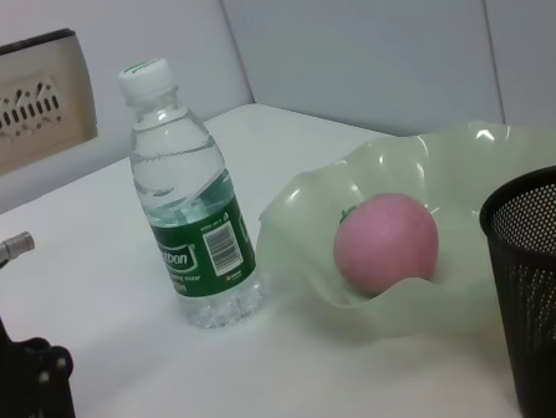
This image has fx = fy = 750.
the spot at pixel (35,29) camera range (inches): 32
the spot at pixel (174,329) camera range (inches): 20
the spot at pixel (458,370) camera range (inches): 16
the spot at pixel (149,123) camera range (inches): 18
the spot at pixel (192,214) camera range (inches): 18
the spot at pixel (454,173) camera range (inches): 21
